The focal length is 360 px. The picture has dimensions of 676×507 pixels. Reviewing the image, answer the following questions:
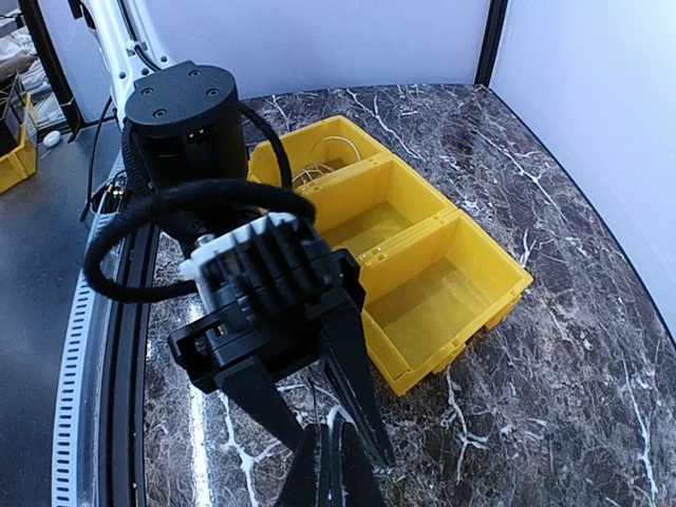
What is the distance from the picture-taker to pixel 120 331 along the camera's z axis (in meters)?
0.392

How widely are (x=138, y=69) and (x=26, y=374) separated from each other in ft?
1.339

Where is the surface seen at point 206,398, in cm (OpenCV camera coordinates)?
(-12.8, 15.2, 34.6)

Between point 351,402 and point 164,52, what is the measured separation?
276 mm

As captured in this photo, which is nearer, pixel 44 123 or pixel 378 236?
pixel 378 236

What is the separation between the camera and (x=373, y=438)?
0.495 ft

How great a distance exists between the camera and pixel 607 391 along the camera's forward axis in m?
0.328

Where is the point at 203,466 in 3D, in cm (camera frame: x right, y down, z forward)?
(-12.3, 20.9, 30.1)

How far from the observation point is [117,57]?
0.703 ft

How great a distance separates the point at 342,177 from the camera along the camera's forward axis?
16.93 inches

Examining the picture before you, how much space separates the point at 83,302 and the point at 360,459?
0.479 metres

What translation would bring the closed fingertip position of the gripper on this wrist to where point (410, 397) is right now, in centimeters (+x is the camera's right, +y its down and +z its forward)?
(8.4, 9.5, 25.3)

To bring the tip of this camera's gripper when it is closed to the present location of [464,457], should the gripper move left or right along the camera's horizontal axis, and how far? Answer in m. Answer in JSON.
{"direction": "right", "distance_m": 0.135}

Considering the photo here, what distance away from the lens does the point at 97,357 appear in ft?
1.197

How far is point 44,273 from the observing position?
44.1 centimetres

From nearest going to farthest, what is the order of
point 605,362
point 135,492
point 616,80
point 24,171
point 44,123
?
point 135,492 → point 605,362 → point 616,80 → point 24,171 → point 44,123

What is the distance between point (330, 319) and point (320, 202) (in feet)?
0.934

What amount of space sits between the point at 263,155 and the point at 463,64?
2.071 feet

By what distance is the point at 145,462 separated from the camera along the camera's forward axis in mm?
299

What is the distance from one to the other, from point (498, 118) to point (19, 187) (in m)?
1.038

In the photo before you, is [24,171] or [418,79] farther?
[418,79]

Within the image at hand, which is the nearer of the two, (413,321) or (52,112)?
(413,321)

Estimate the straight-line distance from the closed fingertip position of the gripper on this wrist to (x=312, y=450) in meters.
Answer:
0.019

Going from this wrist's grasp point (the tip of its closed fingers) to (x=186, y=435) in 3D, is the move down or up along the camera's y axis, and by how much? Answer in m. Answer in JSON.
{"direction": "down", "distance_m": 0.134}

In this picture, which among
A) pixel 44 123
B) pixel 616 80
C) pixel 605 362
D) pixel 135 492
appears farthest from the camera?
pixel 44 123

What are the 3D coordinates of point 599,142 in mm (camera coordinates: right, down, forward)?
(479, -198, 495)

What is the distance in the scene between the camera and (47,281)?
1.414 feet
